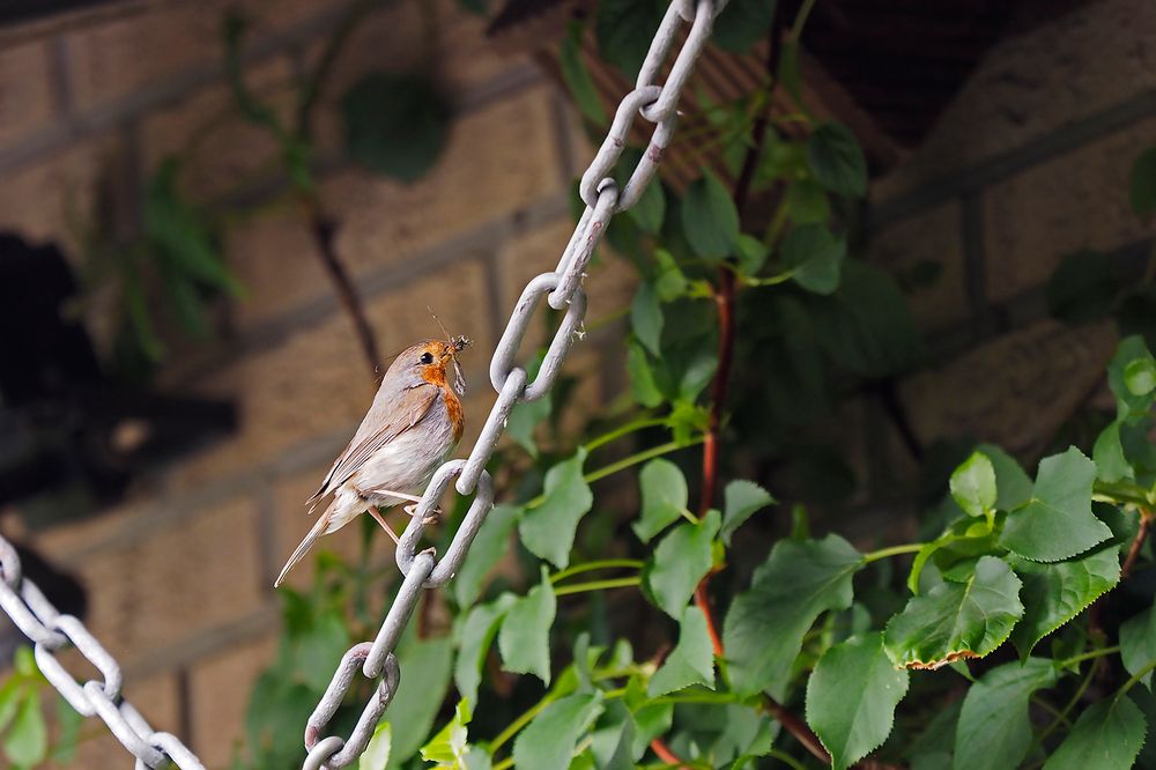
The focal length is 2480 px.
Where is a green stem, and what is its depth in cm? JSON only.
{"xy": [595, 567], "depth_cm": 110.7}
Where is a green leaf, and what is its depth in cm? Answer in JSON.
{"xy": [785, 609], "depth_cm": 103.9}
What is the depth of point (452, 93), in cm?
158.0
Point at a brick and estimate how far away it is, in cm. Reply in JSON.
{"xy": [332, 372], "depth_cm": 159.9}
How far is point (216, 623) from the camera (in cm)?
161.2
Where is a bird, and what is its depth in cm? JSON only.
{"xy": [395, 442], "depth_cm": 89.9}
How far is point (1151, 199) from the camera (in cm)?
115.5
